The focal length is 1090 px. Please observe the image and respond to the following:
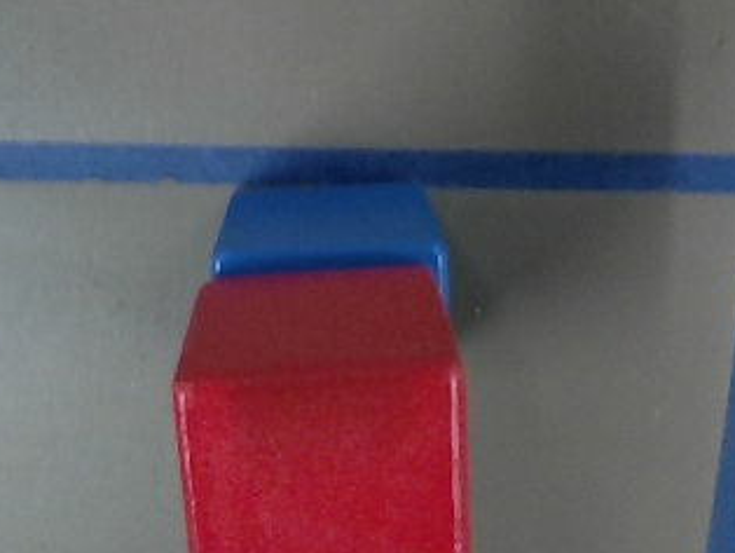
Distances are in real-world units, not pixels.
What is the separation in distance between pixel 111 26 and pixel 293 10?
0.044m

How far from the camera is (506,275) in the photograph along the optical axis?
0.916ft

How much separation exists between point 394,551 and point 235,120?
0.380 ft

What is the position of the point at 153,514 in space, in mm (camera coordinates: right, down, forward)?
(-59, 65, 298)

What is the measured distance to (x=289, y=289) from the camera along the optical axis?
0.711 feet

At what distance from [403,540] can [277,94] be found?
0.116m

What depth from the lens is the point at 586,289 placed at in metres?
0.281

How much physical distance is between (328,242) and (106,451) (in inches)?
4.07

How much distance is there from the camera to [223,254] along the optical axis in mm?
225

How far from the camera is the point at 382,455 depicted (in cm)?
18.8

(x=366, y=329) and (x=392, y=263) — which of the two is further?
(x=392, y=263)

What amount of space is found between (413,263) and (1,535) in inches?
5.97

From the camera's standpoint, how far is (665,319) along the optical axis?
0.285 m

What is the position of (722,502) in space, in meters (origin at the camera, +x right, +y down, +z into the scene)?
(0.093, 0.059, 0.303)

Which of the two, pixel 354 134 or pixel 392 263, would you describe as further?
pixel 354 134

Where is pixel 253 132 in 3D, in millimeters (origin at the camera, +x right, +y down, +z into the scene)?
(-28, -35, 264)

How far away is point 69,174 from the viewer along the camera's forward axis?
0.265m

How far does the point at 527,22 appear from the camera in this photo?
0.258m

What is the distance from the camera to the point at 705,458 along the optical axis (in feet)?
0.980

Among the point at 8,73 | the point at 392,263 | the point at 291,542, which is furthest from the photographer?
the point at 8,73

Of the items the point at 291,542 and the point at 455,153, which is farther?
the point at 455,153

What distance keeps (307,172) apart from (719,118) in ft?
0.327

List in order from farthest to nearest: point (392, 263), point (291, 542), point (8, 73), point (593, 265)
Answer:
1. point (593, 265)
2. point (8, 73)
3. point (392, 263)
4. point (291, 542)
